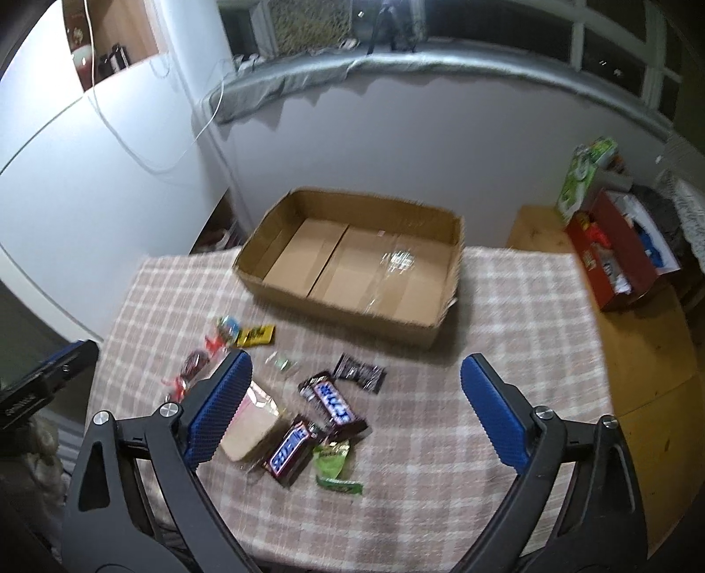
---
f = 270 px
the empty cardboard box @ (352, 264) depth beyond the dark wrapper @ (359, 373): 9.2 centimeters.
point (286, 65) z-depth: 59.9 centimeters.
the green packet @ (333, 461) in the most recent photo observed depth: 21.1 centimeters.
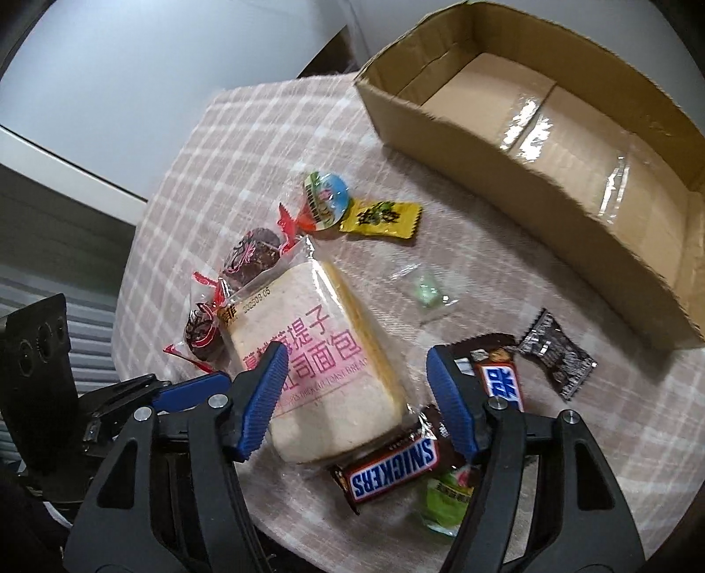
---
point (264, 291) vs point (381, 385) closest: Point (381, 385).
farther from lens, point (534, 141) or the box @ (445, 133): Point (534, 141).
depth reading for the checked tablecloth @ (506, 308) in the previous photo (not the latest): 29.8 centimeters.
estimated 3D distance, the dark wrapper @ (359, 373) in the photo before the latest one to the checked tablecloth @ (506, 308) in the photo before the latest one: 19.5 centimeters.
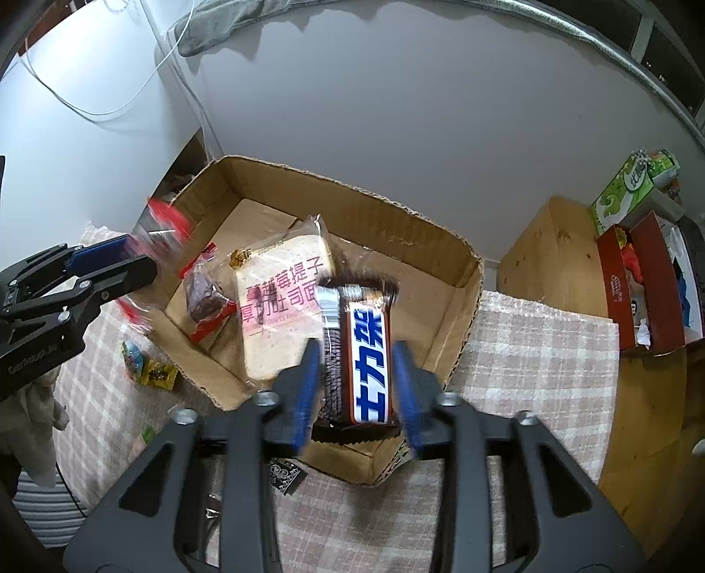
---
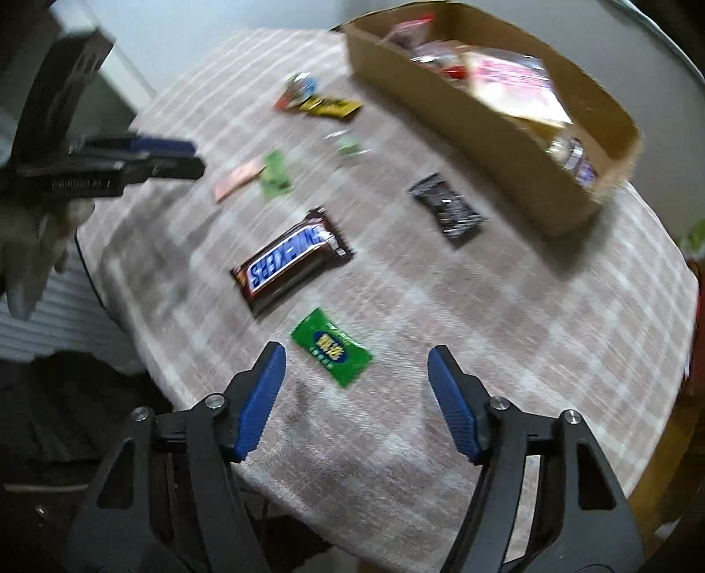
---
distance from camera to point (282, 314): 16.7 centimeters.
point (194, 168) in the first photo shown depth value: 63.0 centimeters.
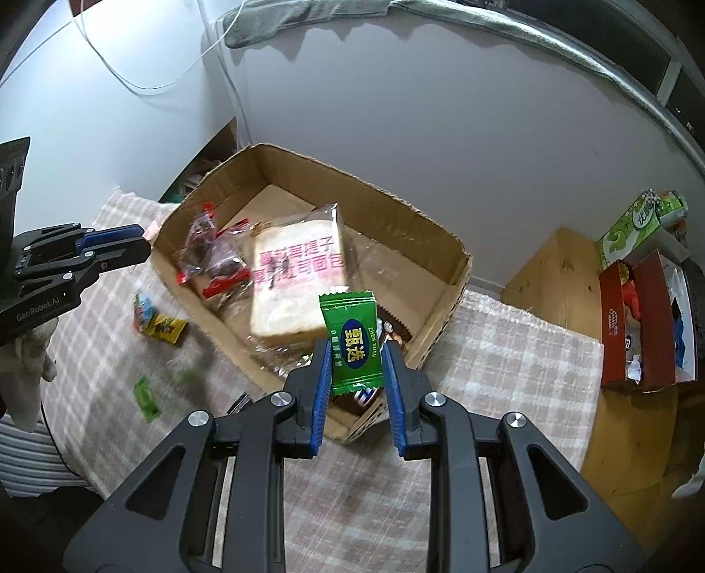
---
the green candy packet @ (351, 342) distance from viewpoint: 11.9 centimeters.
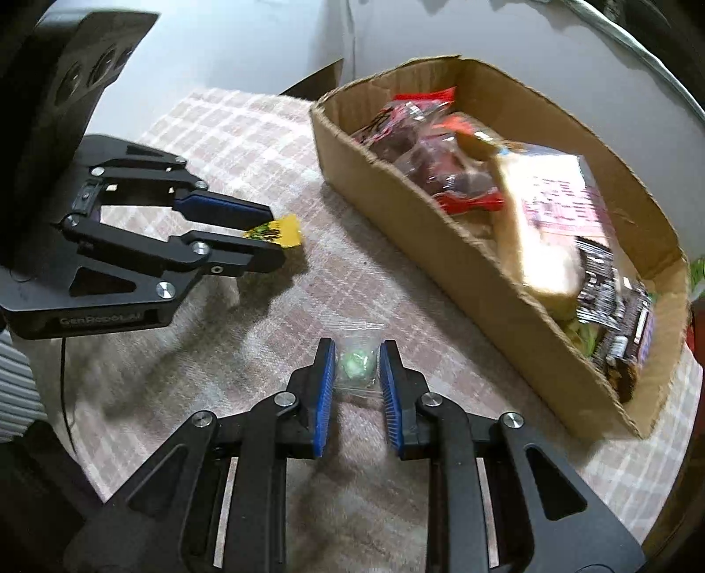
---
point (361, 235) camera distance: 15.9 centimeters.
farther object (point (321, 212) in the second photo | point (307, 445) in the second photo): Point (321, 212) in the second photo.
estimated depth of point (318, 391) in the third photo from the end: 15.2 centimeters.
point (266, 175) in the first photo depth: 76.9 centimeters.
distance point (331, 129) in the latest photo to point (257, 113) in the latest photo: 16.6 centimeters.
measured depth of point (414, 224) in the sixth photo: 11.7 centimeters.
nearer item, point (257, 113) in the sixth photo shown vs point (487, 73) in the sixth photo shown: Point (487, 73) in the sixth photo shown.
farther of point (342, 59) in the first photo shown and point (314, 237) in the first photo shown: Point (342, 59) in the first photo shown.
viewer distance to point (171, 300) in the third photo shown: 23.2 centimeters.
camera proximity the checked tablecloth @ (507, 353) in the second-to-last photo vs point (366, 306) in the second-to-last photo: Point (366, 306) in the second-to-last photo.
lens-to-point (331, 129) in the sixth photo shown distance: 11.3 centimeters.
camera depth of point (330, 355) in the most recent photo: 10.8 centimeters.
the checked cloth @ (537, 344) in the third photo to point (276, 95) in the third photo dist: 64.1 centimeters.
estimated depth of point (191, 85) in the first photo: 51.8 centimeters.
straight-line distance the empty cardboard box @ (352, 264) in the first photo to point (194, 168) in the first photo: 60.0 centimeters.
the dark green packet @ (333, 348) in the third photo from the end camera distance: 15.3 centimeters.
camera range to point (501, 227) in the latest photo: 13.0 centimeters.
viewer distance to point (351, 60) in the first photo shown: 48.4 centimeters.
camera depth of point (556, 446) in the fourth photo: 5.5 centimeters.
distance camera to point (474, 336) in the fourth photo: 15.0 centimeters.
